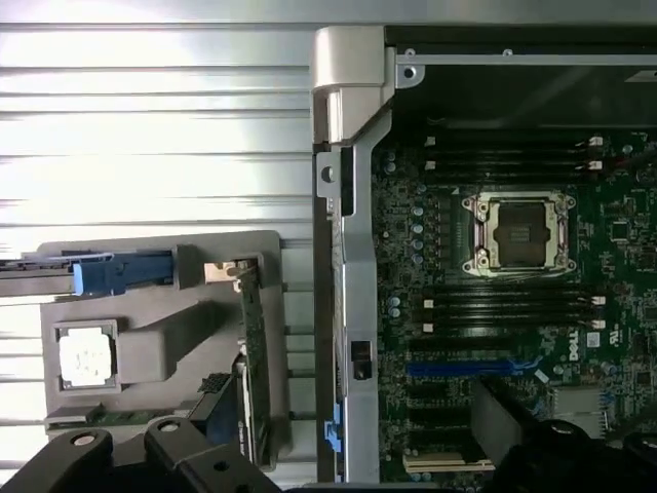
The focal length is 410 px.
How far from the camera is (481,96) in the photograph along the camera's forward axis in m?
0.27

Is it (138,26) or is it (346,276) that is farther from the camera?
(138,26)

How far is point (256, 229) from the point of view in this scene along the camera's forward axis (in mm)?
367

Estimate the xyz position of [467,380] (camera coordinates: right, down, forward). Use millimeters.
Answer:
(124, 114, 357)

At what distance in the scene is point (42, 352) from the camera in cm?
36.3

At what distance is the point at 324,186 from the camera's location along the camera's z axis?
0.22 metres

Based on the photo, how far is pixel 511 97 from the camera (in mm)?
276

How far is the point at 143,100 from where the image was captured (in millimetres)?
364

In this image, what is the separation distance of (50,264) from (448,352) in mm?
302

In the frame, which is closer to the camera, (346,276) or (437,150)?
(346,276)

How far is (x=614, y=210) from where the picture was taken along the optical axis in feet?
1.17

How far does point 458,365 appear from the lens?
1.162ft

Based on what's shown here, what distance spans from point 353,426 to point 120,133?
32.3 cm

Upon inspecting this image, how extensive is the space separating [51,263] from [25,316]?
0.20 meters

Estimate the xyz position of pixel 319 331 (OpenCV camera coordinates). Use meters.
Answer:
(-0.007, 0.072, 0.365)

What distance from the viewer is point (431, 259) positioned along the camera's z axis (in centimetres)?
35.4

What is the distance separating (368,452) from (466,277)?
19.8cm

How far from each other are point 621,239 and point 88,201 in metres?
0.48

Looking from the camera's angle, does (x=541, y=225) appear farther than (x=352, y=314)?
Yes

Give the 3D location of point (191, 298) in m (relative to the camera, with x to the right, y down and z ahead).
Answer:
(-0.121, 0.042, 0.359)

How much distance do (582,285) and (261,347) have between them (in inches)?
11.26
